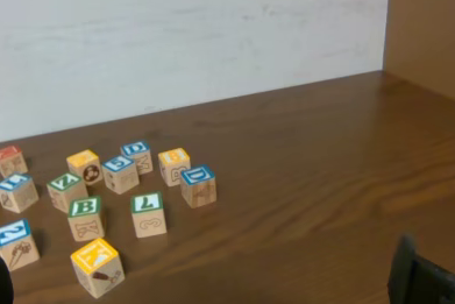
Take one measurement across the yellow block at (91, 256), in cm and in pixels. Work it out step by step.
Real size ≈ 2.9 cm
Edges: (78, 265), (109, 245)
Size in pixels = √((109 - 78)² + (265 - 245)²) = 37 px
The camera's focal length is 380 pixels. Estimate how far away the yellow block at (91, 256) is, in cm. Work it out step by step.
Distance from the camera = focal length × real size / size in pixels = 380 × 2.9 / 37 = 29.8 cm
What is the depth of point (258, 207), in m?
0.393
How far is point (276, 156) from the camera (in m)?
0.480
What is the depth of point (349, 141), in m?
0.499
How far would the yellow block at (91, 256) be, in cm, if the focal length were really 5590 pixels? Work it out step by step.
Distance from the camera = focal length × real size / size in pixels = 5590 × 2.9 / 37 = 438.1 cm
